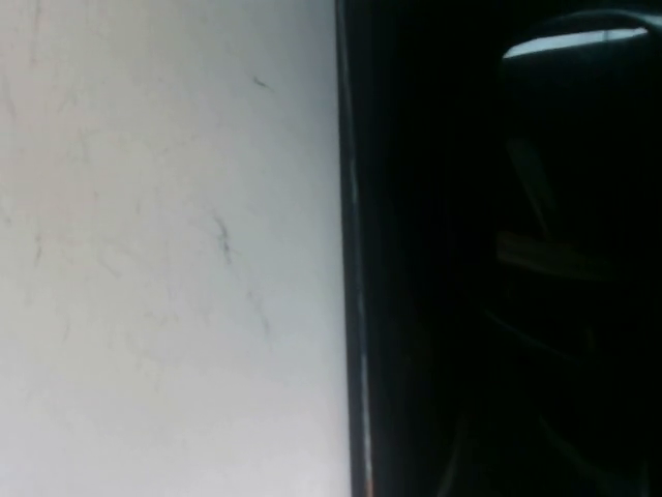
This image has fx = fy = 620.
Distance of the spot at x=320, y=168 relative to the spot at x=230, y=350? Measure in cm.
4.7 cm
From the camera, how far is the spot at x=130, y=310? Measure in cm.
14.1 cm
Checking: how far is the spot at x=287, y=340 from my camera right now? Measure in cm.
14.2 cm
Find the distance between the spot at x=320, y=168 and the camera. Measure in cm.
13.3 cm
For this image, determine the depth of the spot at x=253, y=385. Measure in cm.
14.5 cm
